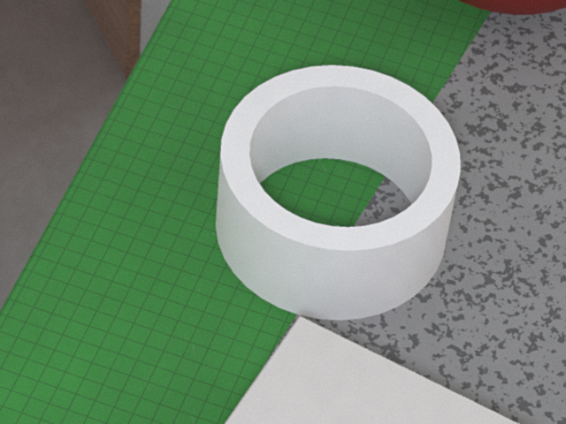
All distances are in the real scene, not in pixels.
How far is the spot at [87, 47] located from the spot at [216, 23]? 45.1 inches
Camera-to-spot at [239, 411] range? 33.6 inches
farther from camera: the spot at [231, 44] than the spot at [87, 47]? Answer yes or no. no
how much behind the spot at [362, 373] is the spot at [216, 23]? 6.6 inches
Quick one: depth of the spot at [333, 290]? 36.2 inches
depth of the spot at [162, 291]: 37.0 inches
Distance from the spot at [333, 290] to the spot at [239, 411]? 3.4 inches
